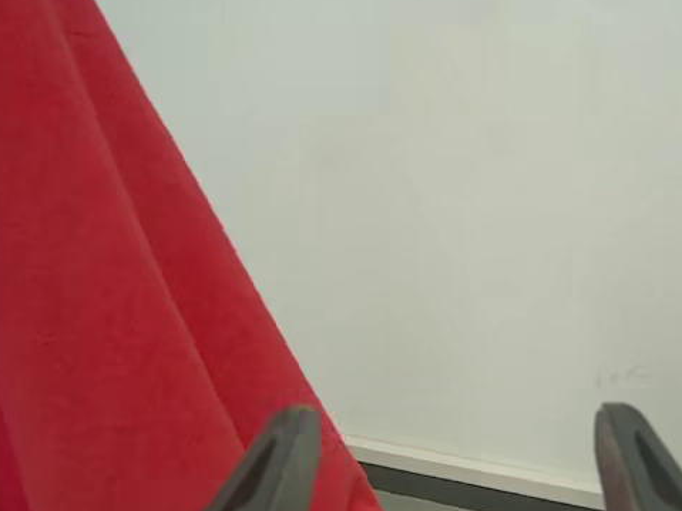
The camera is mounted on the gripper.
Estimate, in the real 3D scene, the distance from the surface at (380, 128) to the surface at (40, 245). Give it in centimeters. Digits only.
47.1
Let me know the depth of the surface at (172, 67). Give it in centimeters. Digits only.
72.8
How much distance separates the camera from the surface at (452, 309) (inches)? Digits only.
26.3
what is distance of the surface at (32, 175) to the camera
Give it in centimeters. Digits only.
19.8
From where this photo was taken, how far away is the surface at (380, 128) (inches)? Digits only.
25.3
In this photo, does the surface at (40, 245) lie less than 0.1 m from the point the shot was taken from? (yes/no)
no
